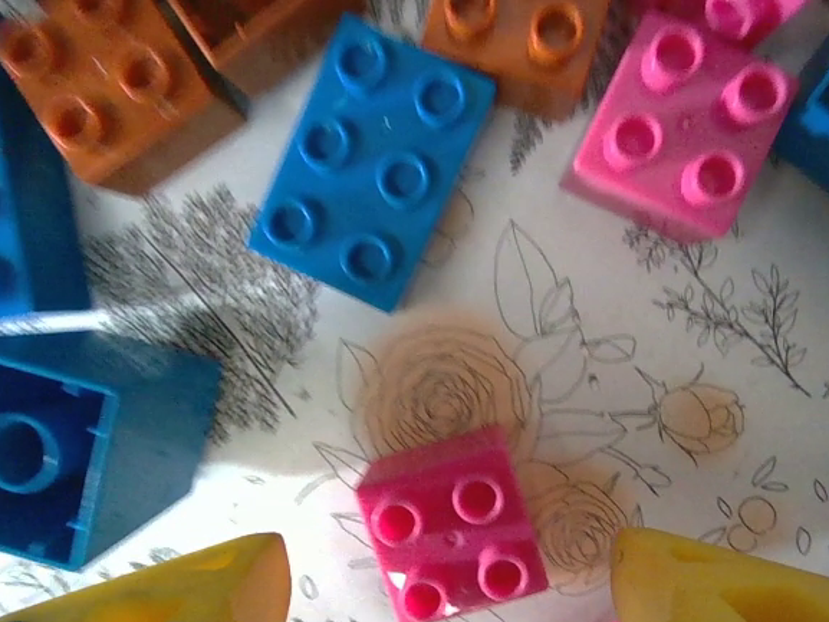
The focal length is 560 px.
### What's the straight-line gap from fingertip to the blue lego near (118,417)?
5.9 cm

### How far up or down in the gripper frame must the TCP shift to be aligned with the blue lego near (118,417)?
up by 2.3 cm

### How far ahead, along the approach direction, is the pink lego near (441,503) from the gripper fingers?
1.5 cm

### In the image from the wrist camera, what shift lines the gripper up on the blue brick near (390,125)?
left by 1.1 cm and up by 6.5 cm

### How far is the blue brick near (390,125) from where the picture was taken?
10.4 cm

